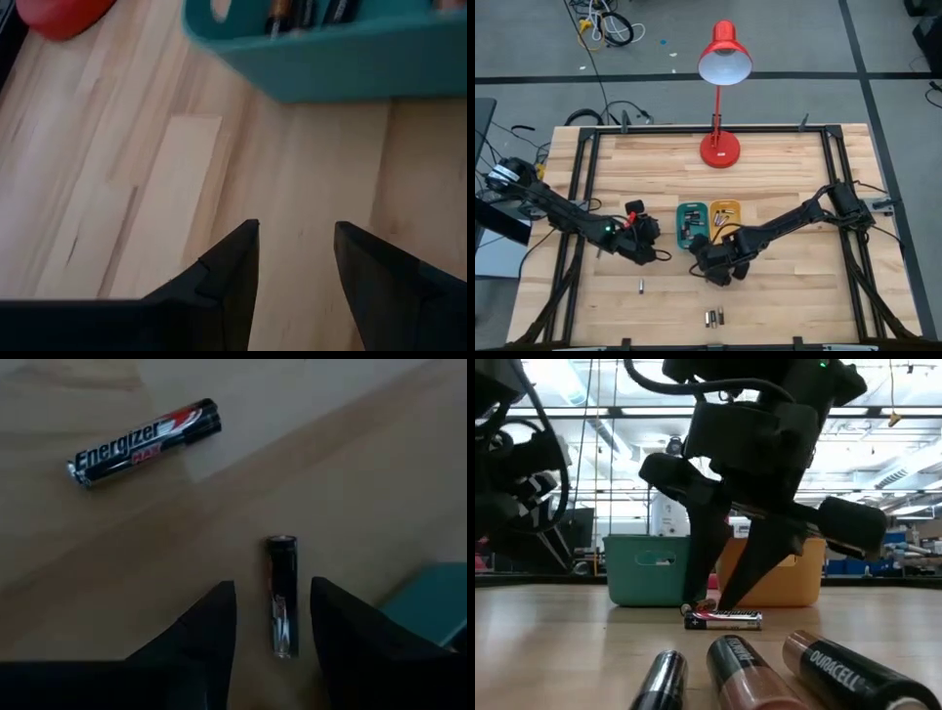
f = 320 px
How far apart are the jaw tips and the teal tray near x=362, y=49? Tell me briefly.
Around 7 centimetres, I'd say.
